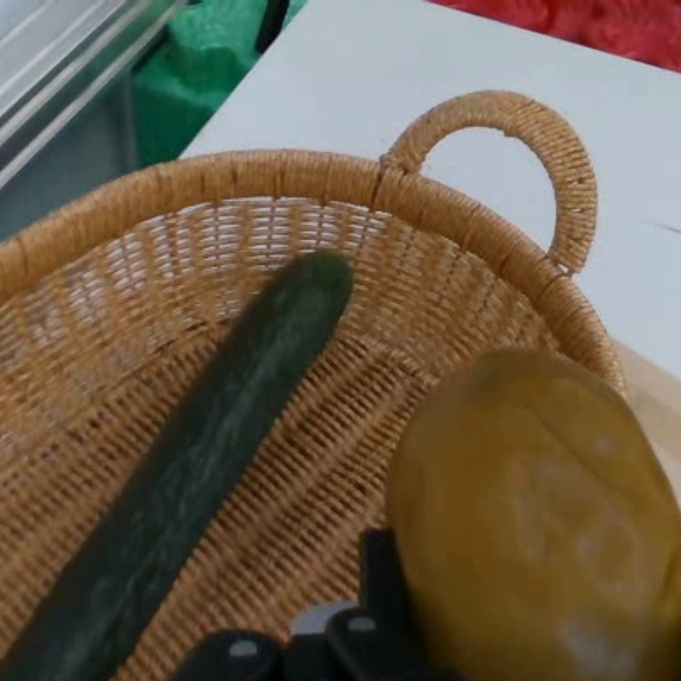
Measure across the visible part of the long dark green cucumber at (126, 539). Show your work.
Real size: about 3.4 cm
Opposite edges: (99, 520), (176, 575)
Size in pixels = sqrt((176 - 99)^2 + (575 - 520)^2) = 95 px
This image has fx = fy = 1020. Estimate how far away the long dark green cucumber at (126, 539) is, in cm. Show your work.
Depth = focal length * real size / size in pixels = 1020 * 3.4 / 95 = 36.5 cm
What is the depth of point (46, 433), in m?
0.451
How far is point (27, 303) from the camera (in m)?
0.443
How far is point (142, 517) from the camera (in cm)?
36.4
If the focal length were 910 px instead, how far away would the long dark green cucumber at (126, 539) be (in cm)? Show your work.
Depth = focal length * real size / size in pixels = 910 * 3.4 / 95 = 32.6 cm
